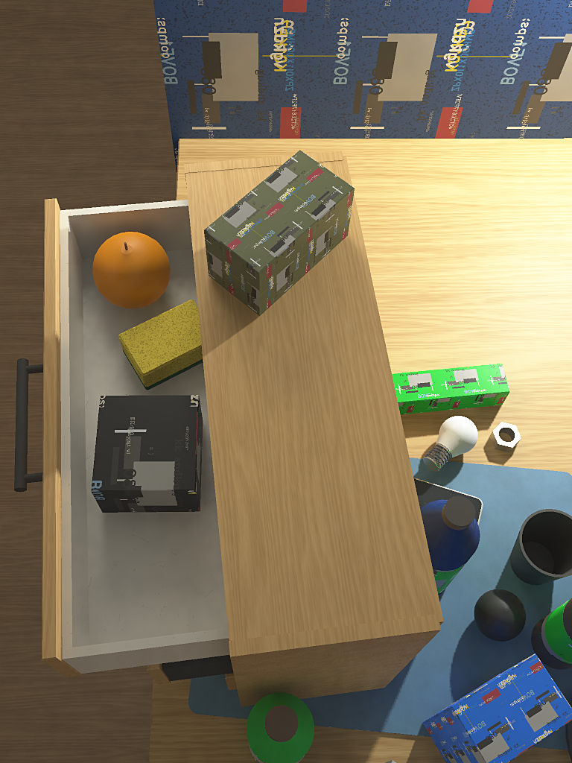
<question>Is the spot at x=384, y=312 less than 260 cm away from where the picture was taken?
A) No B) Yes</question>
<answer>B</answer>
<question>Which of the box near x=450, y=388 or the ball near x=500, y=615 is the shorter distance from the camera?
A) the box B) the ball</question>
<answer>B</answer>
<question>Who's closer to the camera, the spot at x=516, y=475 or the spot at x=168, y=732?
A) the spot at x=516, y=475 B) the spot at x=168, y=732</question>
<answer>B</answer>
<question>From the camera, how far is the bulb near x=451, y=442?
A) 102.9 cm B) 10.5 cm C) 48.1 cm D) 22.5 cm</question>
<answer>A</answer>
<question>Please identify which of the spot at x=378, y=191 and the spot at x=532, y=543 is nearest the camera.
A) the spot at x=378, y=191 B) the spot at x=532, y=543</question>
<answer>B</answer>
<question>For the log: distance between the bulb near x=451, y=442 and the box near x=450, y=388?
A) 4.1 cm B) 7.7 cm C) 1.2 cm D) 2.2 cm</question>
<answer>B</answer>
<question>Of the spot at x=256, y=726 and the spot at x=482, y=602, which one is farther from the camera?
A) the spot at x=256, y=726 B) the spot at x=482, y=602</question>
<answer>B</answer>
